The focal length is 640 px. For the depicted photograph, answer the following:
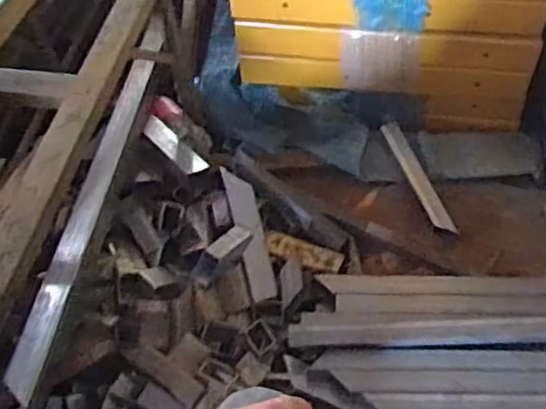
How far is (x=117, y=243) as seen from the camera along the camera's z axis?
1186mm

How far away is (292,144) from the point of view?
1.40 m

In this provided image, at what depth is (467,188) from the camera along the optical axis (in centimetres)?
133.8

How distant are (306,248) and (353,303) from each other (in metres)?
0.16

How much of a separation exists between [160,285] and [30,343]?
8.97 inches

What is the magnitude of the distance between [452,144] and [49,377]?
0.90 metres

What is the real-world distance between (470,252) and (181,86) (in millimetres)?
703

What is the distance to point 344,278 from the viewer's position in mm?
1212

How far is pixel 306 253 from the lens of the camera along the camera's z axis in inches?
49.37

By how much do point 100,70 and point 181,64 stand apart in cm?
38.3

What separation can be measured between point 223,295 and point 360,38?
55.8 centimetres

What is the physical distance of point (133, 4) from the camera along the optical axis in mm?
1097

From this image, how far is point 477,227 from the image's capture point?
1.29 meters

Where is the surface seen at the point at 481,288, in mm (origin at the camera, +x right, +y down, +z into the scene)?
(401, 161, 1179)

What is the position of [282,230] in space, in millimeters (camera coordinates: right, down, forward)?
(25, 50, 1275)

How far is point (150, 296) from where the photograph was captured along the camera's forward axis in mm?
1125

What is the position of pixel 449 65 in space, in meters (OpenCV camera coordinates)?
(0.366, -0.286, 1.273)

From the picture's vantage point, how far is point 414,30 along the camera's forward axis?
4.006ft
